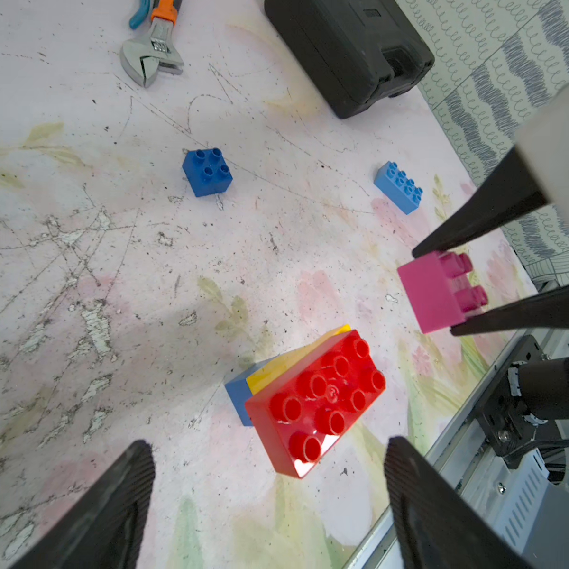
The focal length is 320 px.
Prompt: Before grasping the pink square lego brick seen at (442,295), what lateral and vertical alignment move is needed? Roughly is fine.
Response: 8 cm to the right; 2 cm up

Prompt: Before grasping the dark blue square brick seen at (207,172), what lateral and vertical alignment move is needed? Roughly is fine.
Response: 5 cm to the left; 4 cm up

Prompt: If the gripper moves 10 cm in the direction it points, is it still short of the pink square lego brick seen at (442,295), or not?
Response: nope

